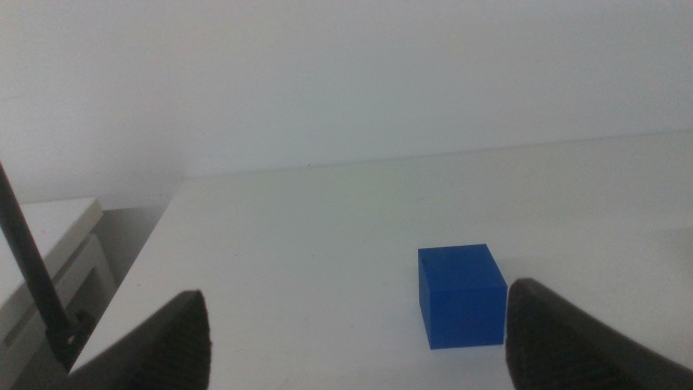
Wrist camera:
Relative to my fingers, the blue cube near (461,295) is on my right.
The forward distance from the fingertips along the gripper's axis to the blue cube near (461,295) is 0.18 meters.
